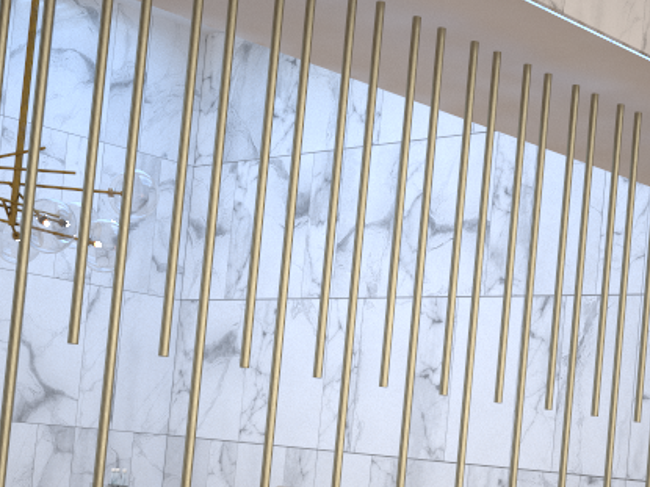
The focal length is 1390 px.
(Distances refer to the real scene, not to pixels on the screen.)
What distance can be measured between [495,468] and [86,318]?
412cm

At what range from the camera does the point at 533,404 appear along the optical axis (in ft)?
32.1

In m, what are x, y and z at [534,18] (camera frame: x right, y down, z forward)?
(0.57, -0.61, 3.81)

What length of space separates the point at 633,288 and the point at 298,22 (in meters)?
5.78

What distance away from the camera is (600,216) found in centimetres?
965

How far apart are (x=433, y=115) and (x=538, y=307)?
20.7 ft

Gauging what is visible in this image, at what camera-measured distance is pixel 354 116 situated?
38.1 ft

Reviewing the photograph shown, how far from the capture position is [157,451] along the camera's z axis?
1263cm

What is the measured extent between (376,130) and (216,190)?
823 centimetres

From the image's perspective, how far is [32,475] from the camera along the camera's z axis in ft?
38.5

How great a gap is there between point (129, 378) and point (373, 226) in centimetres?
280

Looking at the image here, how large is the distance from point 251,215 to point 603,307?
822 centimetres

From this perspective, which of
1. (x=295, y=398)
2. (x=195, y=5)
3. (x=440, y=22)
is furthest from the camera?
(x=295, y=398)

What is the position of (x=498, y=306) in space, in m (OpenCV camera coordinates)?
(1.28, 0.46, 10.17)

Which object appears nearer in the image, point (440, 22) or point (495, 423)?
point (440, 22)

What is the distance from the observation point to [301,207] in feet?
39.1

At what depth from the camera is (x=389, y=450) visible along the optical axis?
10.7 meters

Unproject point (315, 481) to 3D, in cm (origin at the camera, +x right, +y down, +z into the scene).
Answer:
(-8, 194, 1123)

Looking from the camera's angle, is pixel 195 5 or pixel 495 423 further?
pixel 495 423

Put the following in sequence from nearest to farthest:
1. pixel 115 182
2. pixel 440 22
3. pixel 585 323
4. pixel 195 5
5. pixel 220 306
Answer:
pixel 195 5, pixel 440 22, pixel 115 182, pixel 585 323, pixel 220 306

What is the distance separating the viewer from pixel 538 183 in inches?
161

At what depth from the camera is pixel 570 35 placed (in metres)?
3.92
